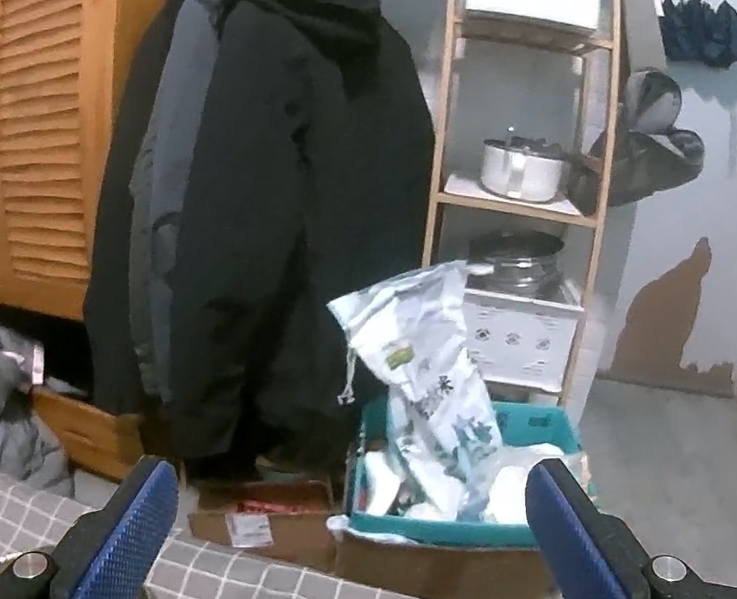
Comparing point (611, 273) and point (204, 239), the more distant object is point (611, 273).
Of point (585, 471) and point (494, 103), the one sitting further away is point (494, 103).
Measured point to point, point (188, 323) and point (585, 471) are 55.5 centimetres apart.
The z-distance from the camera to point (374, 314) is 63.2 centimetres.
